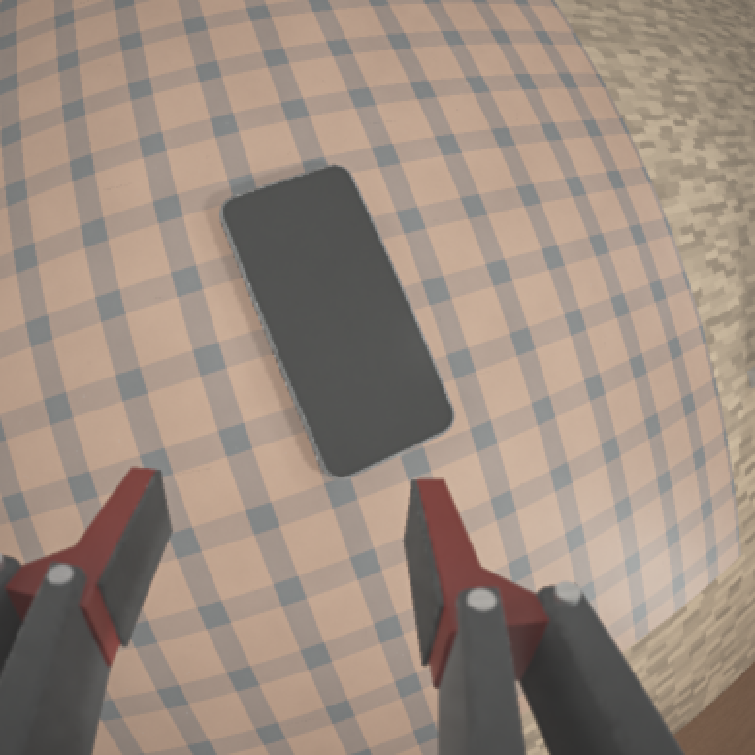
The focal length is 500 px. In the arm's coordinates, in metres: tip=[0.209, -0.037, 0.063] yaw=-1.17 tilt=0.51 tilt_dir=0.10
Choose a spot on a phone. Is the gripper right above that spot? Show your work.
Phone: pixel (336, 319)
Going straight down, the gripper lands at: (264, 453)
Gap right in the image ≈ 0.034 m
Gap up in the image ≈ 0.069 m
Image right, in the arm's axes = (cos(yaw), sin(yaw)) = (cos(-1.17), sin(-1.17)) = (0.390, -0.921)
Image up, in the arm's axes = (-sin(yaw), cos(yaw)) = (0.921, 0.390)
Move = gap right × image right + gap up × image up = 0.034 × (0.390, -0.921) + 0.069 × (0.921, 0.390) = (0.077, -0.004) m
Target = tip + move = (0.209, -0.037) + (0.077, -0.004) = (0.286, -0.041) m
Length of the move = √(0.077² + (-0.004)²) = 0.077 m
Lined up (within 0.02 m)? 0.077 ≥ 0.02, so no
